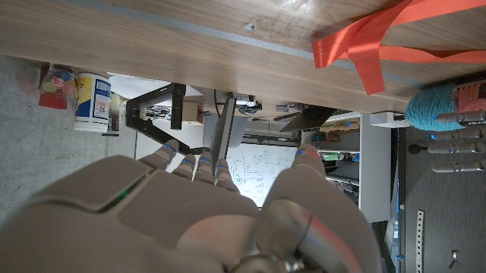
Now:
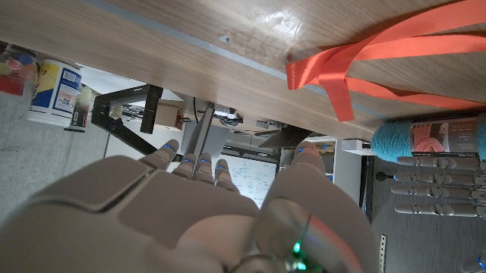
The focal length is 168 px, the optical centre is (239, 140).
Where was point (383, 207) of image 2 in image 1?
[419, 181]
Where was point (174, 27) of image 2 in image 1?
[201, 24]
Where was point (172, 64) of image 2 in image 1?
[197, 60]
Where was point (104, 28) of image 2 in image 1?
[137, 36]
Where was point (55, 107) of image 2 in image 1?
[94, 115]
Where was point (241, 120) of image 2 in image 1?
[260, 107]
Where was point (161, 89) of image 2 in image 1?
[184, 86]
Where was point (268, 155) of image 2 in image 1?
[288, 139]
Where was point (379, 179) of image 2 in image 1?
[412, 152]
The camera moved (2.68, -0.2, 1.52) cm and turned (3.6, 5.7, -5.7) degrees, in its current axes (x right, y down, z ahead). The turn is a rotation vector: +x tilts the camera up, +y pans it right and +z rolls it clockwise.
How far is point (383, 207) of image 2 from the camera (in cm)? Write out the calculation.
Same point in image 1: (419, 181)
Lens distortion: small, but non-square pixels can throw off triangulation
Estimated depth ~ 157.0 cm
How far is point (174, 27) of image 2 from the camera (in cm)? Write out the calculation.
Same point in image 1: (201, 24)
Lens distortion: small, but non-square pixels can throw off triangulation
Estimated depth ~ 24.5 cm
